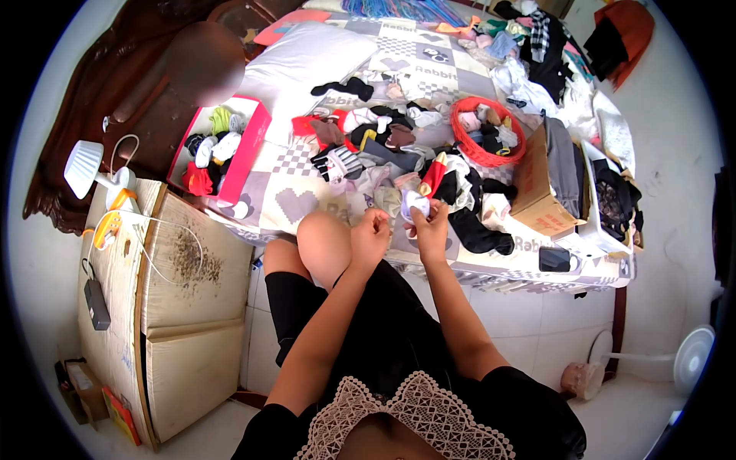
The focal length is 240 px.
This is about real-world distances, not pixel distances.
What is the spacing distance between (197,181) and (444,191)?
2.139 feet

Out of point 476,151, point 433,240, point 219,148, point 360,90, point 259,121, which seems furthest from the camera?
point 360,90

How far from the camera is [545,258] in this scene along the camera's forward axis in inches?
33.61

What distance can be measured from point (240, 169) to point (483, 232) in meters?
0.70

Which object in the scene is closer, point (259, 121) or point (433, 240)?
point (433, 240)

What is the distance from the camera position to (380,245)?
1.447 feet

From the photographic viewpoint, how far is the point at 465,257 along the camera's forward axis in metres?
0.62

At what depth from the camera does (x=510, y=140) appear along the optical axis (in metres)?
0.65

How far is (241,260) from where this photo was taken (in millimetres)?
836

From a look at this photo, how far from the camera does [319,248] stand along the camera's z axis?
0.48 metres

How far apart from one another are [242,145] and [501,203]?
29.95 inches

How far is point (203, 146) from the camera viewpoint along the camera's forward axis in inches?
19.23

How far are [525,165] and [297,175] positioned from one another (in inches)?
27.60

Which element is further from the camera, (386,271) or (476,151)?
(476,151)

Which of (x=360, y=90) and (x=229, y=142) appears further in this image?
(x=360, y=90)

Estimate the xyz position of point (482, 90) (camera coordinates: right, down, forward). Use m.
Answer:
(0.490, -0.590, 0.813)

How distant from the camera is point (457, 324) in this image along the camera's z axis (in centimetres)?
36.6

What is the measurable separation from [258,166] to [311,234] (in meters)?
0.33

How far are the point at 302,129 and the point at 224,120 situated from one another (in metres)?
0.26

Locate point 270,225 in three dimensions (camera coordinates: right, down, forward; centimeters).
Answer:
(-27.3, -0.6, 61.6)

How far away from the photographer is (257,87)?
0.64 metres

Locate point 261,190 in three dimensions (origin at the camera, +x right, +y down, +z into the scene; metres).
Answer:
(-0.309, -0.105, 0.621)

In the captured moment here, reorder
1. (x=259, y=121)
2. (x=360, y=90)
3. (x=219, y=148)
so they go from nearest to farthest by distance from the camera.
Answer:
(x=219, y=148) → (x=259, y=121) → (x=360, y=90)
